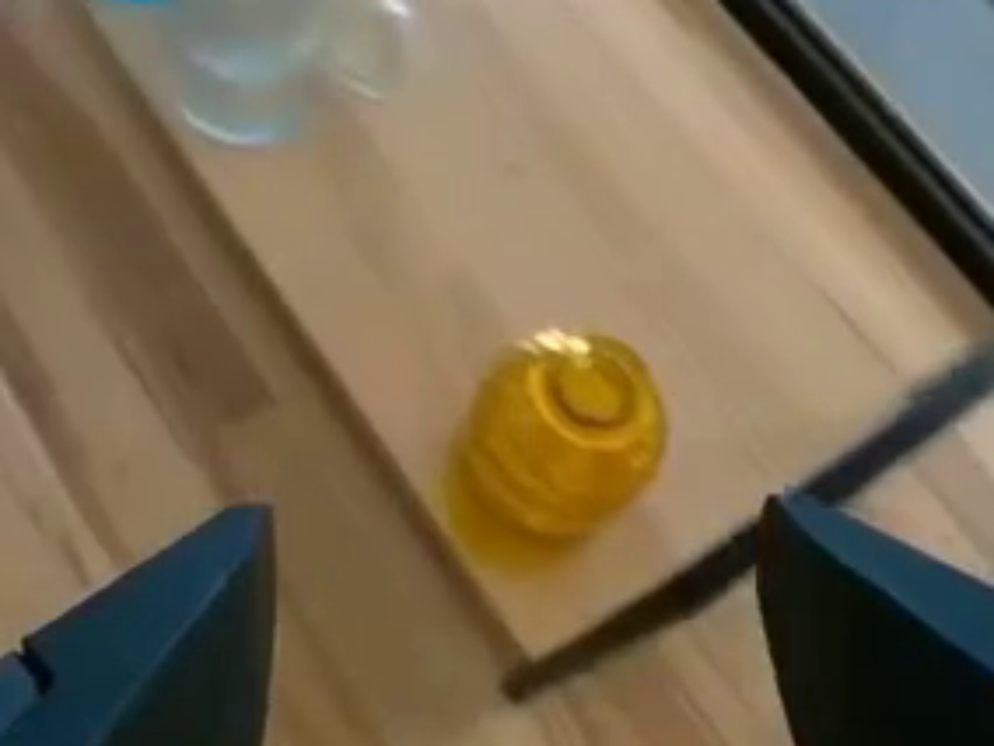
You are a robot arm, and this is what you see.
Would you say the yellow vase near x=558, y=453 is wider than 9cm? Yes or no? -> no
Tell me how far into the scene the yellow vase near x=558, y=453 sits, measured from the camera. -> approximately 33.2cm
